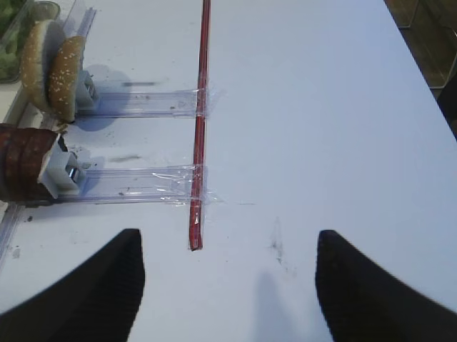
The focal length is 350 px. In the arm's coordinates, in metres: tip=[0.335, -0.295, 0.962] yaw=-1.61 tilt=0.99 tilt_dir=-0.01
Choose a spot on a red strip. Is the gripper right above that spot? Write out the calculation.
Red strip: pixel (196, 217)
Going straight down, the gripper lands at: (239, 336)
Offset right in the image ~ -0.038 m
Offset up in the image ~ 0.098 m
Image right, in the arm's axes = (cos(yaw), sin(yaw)) = (cos(-1.61), sin(-1.61)) = (-0.039, -0.999)
Image up, in the arm's axes = (-sin(yaw), cos(yaw)) = (0.999, -0.039)
Move = offset right * image right + offset up * image up = -0.038 * (-0.039, -0.999) + 0.098 * (0.999, -0.039) = (0.099, 0.034) m
Goal = tip + move = (0.335, -0.295) + (0.099, 0.034) = (0.434, -0.261) m
Length of the move = sqrt(0.099**2 + 0.034**2) = 0.105 m
Lined up (within 0.02 m)? 0.105 >= 0.02, so no
